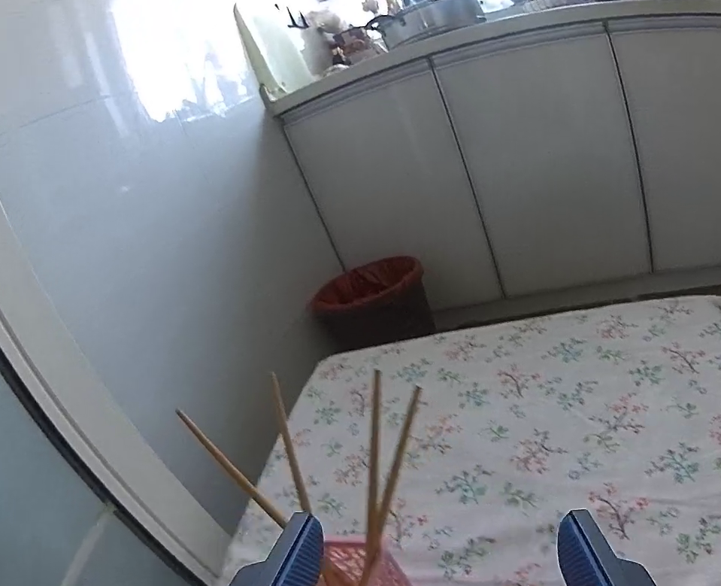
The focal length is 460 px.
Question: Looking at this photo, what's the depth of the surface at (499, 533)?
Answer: 340 mm or so.

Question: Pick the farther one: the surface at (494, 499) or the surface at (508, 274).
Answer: the surface at (508, 274)

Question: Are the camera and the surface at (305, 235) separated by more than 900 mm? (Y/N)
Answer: Y

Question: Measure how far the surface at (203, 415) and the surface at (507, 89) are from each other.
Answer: Around 897 mm.

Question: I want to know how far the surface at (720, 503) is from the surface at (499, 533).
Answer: Around 196 mm, point to point.

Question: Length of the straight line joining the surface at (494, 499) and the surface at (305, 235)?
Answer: The distance is about 878 mm.

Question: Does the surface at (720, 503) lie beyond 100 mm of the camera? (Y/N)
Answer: Y

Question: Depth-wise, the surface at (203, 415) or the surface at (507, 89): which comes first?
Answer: Closer: the surface at (203, 415)

